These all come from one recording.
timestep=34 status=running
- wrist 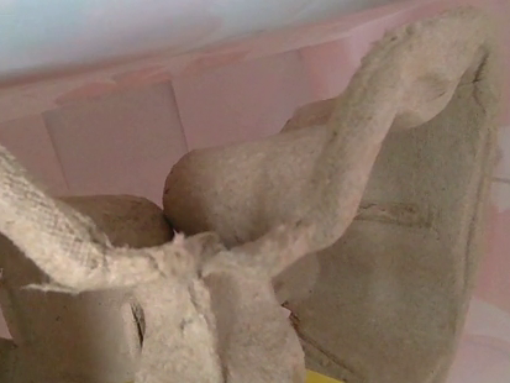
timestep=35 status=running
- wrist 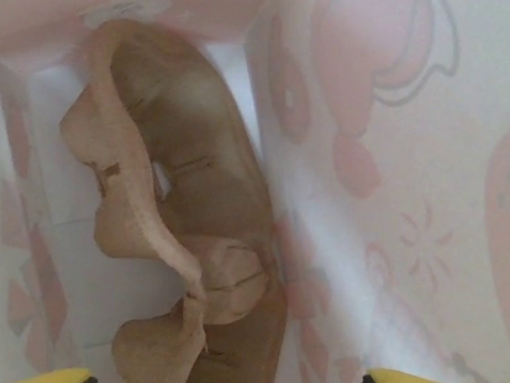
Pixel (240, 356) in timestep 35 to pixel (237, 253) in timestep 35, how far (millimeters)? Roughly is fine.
roughly 60 mm
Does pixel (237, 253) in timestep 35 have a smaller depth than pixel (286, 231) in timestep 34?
no
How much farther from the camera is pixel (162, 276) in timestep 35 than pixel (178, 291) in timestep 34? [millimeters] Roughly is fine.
174 mm
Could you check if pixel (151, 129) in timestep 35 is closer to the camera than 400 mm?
yes
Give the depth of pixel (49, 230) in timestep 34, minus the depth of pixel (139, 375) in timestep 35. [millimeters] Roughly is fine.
-133 mm
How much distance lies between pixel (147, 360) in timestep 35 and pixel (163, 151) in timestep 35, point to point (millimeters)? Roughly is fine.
roughly 91 mm
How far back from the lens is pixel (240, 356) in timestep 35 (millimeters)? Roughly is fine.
roughly 225 mm
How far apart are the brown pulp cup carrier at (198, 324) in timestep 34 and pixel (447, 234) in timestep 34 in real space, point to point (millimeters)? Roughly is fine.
roughly 81 mm
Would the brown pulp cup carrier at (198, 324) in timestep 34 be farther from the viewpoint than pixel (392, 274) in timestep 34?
no
